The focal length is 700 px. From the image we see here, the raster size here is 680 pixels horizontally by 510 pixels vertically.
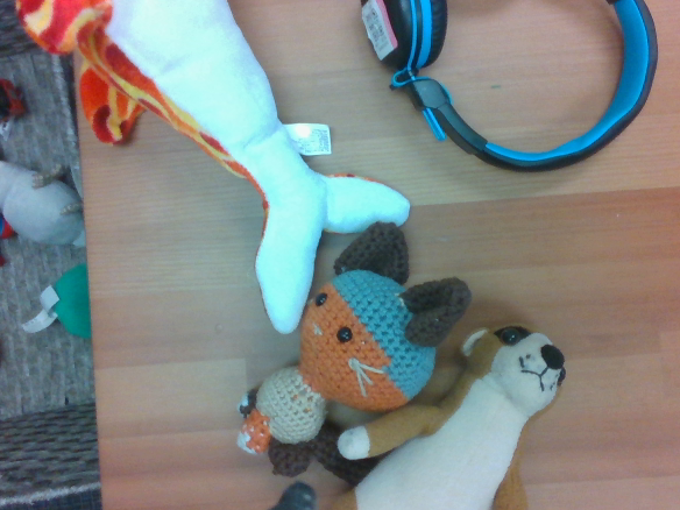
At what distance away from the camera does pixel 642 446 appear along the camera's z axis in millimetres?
435

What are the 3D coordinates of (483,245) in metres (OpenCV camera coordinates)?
(0.090, -0.006, 0.441)

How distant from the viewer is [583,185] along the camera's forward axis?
442mm

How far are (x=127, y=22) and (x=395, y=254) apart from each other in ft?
0.62

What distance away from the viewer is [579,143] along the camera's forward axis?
0.42 m

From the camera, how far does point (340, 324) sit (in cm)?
37.9

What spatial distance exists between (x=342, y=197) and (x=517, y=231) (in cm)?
11.6

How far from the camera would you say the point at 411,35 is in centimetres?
39.7

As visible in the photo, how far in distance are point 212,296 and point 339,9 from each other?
0.20 meters

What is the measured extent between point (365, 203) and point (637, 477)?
0.24 metres

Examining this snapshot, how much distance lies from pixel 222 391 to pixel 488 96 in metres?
0.25

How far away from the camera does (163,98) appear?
1.254 feet

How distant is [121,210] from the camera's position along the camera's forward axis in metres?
0.44

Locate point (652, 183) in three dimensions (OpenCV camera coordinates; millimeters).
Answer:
(194, -45, 442)

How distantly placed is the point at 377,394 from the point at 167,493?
0.507 feet

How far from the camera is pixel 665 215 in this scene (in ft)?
1.45

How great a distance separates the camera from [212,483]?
43.6cm

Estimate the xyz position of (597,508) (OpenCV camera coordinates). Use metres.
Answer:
(0.157, 0.154, 0.433)
